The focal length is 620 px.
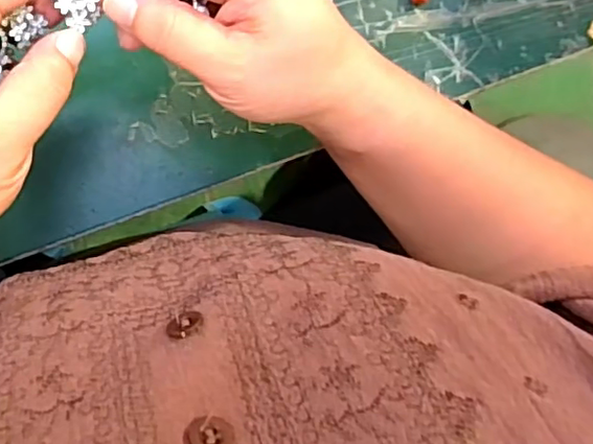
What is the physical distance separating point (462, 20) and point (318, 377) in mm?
254

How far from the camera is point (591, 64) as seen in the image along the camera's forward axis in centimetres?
122.9

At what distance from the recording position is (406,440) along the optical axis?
0.590ft

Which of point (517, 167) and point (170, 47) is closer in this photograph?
point (170, 47)

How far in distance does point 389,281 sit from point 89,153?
178 millimetres

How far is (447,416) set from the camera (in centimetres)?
18.4

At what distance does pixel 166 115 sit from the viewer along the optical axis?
327 mm

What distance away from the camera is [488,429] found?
0.602 ft

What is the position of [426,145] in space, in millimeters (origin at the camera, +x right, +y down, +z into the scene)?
(51, -33, 271)

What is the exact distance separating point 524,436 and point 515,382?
0.02 meters

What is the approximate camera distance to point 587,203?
315 mm

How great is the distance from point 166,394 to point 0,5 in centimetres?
14.0

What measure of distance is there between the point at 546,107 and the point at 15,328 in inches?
47.14

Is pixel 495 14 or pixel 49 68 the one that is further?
pixel 495 14

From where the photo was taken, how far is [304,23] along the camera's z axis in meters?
0.22

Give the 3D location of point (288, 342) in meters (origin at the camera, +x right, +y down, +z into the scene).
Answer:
(-0.004, 0.037, 0.206)

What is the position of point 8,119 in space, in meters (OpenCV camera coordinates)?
(-0.099, -0.035, 0.198)

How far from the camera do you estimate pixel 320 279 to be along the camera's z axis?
0.738ft

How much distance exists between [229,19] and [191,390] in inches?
5.12

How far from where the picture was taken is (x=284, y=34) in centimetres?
21.9

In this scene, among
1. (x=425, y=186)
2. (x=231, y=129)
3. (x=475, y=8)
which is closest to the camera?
(x=425, y=186)

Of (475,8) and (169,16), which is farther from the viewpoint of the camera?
(475,8)

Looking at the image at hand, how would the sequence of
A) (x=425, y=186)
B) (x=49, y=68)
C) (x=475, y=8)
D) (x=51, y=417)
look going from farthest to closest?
1. (x=475, y=8)
2. (x=425, y=186)
3. (x=49, y=68)
4. (x=51, y=417)
